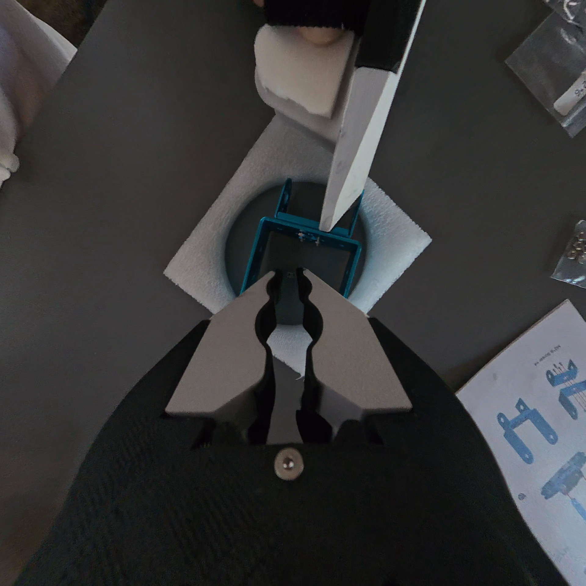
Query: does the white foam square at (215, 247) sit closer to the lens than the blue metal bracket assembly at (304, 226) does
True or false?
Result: False.
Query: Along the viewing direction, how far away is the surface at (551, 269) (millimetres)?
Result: 163 mm from the camera.
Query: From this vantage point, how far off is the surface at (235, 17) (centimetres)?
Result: The depth is 13.9 cm.
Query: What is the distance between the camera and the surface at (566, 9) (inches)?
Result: 5.4 in, roughly.
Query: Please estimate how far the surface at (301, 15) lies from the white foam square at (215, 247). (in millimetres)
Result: Around 113 mm.
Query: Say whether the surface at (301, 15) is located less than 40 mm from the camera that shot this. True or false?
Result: False.
